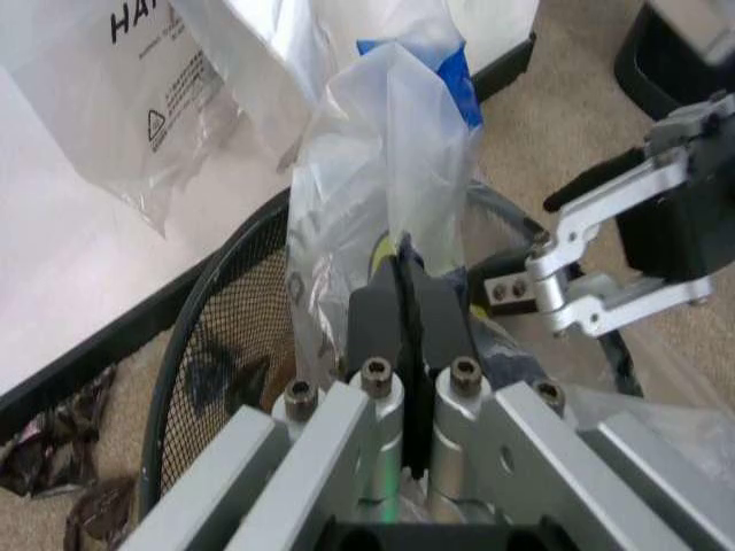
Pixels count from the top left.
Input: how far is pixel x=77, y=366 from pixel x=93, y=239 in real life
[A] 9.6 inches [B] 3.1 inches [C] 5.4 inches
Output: C
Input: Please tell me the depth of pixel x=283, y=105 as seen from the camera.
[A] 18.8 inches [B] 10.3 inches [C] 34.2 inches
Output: B
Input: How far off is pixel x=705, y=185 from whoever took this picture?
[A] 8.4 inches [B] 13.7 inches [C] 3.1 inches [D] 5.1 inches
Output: D
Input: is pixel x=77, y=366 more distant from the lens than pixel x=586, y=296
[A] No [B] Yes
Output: B
